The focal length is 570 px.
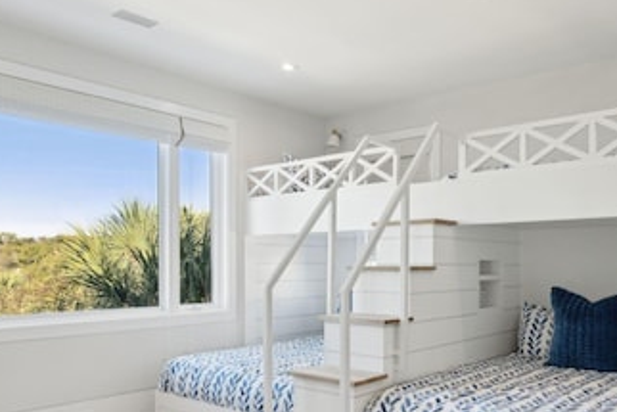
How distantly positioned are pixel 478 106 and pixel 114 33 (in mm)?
2733

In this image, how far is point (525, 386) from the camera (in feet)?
9.31

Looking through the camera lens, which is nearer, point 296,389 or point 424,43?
point 296,389

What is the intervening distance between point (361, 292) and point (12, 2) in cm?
259

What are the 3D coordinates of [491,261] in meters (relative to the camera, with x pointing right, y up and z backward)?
(1.33, -0.40, -3.96)

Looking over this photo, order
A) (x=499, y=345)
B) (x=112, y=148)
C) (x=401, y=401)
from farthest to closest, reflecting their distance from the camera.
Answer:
(x=112, y=148)
(x=499, y=345)
(x=401, y=401)

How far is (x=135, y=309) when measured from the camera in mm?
4565

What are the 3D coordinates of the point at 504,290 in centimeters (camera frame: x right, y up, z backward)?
(147, -62, -405)

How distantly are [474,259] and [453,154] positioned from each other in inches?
55.0

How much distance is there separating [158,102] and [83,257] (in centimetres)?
128

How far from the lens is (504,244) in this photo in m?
4.12

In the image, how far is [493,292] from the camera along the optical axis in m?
3.98

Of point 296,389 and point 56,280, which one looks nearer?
point 296,389

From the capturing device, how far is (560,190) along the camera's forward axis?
10.1 feet

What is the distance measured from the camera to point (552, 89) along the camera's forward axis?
14.0 ft

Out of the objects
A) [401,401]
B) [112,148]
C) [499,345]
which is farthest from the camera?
[112,148]

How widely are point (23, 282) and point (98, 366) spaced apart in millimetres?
743

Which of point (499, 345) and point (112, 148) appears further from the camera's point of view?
point (112, 148)

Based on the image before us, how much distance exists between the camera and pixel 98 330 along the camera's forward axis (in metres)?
4.26

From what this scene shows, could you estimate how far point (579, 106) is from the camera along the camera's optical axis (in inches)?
161

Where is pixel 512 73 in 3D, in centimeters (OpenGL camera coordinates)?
(161, 103, -441)

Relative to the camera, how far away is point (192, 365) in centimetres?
406

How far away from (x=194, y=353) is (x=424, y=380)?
2.20 m
